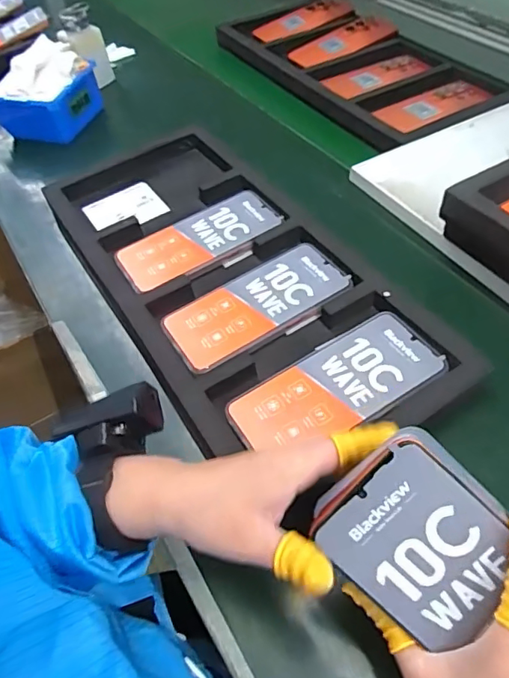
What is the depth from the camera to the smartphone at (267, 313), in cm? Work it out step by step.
Opposite edges: (176, 349), (332, 263)
Physical size across the view ≈ 16.6 cm
Size in the image = √((332 − 176)² + (349 − 263)²) = 178 px
Focal length ≈ 510 px
Distance = focal length × physical size / size in the image = 510 × 16.6 / 178 = 47.6 cm
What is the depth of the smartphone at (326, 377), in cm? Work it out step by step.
Opposite edges: (246, 446), (419, 339)
Physical size across the view ≈ 16.3 cm
Size in the image = √((419 − 246)² + (446 − 339)²) = 203 px
Distance = focal length × physical size / size in the image = 510 × 16.3 / 203 = 41.0 cm
